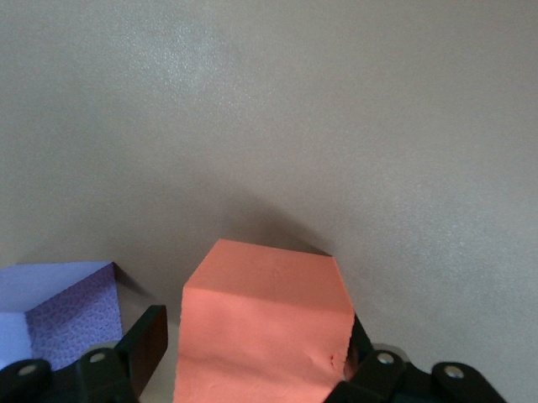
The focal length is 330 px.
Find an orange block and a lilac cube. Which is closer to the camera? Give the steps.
Orange block: at (267, 314), depth ≈ 11.5 cm
Lilac cube: at (59, 306), depth ≈ 13.8 cm
Comparison: 11.5 < 13.8
Answer: orange block
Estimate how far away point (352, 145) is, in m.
0.163
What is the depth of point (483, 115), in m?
0.158
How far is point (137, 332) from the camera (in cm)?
12.7
